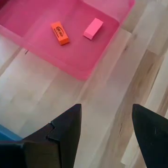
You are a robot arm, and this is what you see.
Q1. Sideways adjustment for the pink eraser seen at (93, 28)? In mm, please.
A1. left by 16 mm

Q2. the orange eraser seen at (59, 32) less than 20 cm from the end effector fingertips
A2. nope

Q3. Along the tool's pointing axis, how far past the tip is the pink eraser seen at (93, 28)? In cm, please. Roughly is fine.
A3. 25 cm

